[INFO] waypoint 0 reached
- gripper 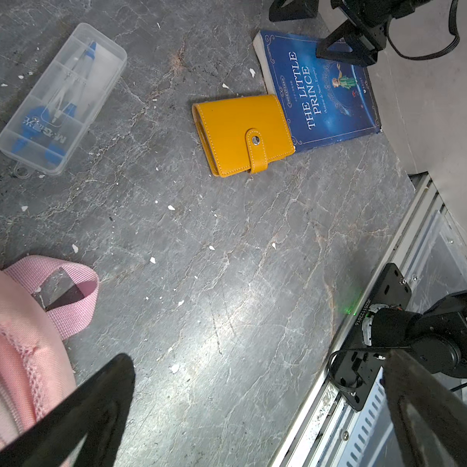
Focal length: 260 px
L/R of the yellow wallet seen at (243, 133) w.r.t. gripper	left
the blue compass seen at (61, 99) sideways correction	15.8 cm left
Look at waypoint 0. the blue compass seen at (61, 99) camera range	21.0 cm
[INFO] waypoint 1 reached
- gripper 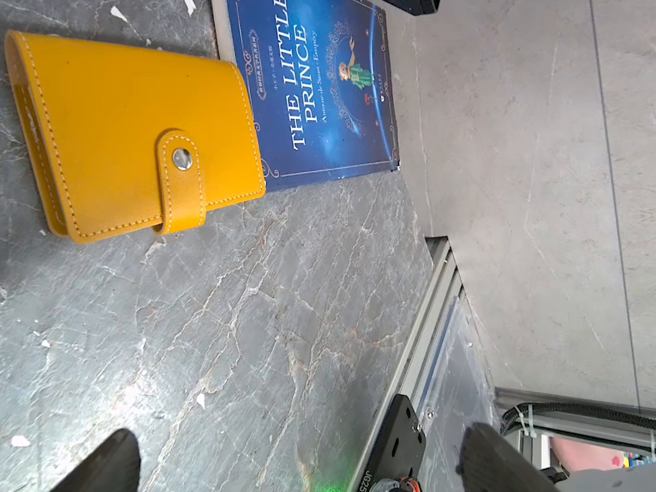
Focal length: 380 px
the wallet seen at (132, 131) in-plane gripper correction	7.3 cm left, 5.2 cm up
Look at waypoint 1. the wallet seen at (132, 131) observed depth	16.6 cm
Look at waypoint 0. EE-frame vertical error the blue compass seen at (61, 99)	7.6 cm up
